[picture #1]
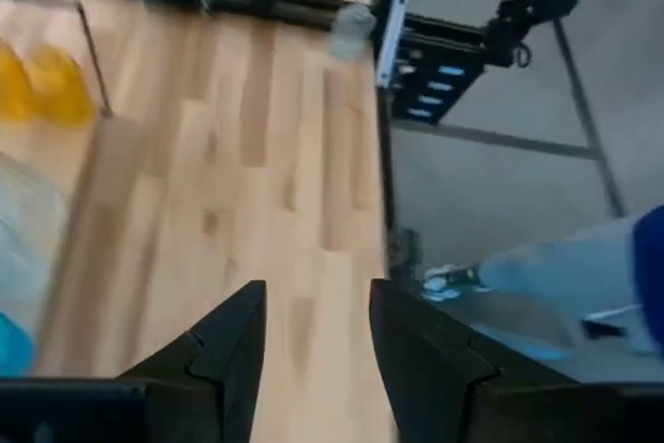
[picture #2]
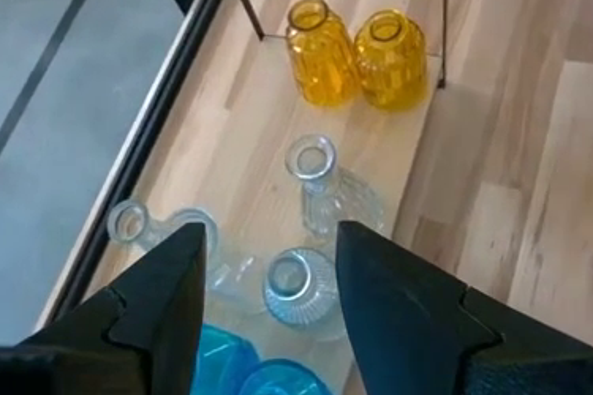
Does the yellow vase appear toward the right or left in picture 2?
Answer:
right
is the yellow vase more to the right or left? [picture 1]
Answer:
left
